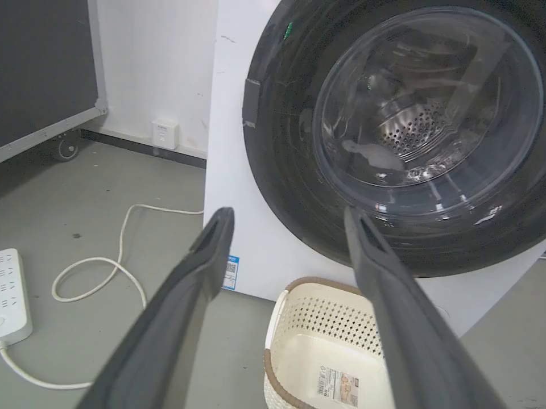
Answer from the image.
Operator: From where this photo was taken, how far away is the surface at (472, 104)?
(1) 71 cm
(2) 37 cm
Robot: (2) 37 cm
Operator: From the camera, how far is the surface at (377, 25)?
(1) 54 cm
(2) 33 cm
(3) 88 cm
Robot: (2) 33 cm
Operator: Which is at less depth: the surface at (118, 94) or the door near (425, 113)?
(1) the surface at (118, 94)
(2) the door near (425, 113)
Robot: (2) the door near (425, 113)
